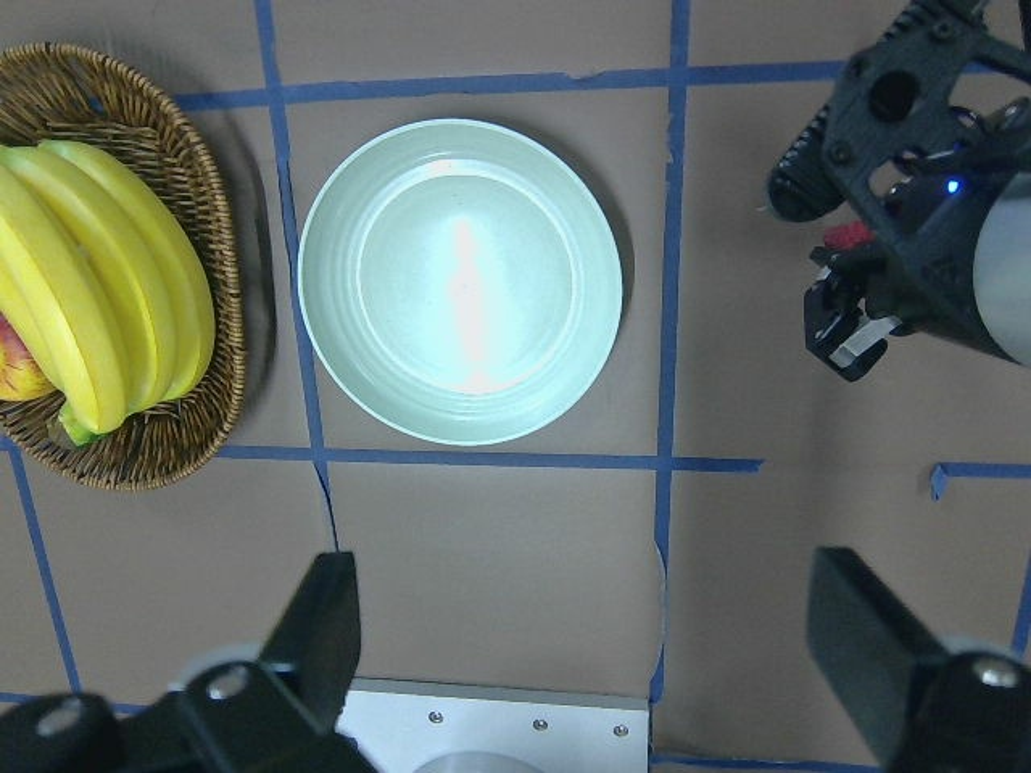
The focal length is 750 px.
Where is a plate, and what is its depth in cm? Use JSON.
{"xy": [459, 277], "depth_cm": 46.8}
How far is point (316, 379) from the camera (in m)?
0.51
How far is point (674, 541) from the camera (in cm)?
51.6
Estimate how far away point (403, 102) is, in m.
0.44
